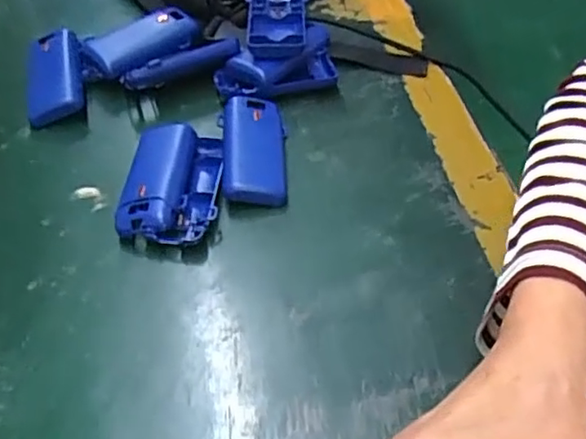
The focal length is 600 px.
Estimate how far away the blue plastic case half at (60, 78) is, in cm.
47.3
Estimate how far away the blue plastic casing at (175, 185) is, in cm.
40.7
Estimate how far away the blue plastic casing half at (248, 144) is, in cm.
42.8
